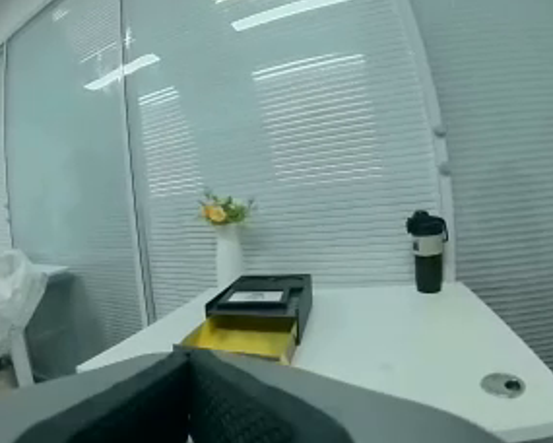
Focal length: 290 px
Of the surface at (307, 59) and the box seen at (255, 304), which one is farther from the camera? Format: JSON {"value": "surface at (307, 59)"}
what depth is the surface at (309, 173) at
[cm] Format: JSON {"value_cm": 93.3}
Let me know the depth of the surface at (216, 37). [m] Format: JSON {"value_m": 0.957}
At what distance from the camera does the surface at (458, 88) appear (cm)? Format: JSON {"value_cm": 79.6}
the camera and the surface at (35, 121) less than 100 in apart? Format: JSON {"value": true}
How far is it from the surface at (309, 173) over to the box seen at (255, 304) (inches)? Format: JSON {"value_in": 18.7}
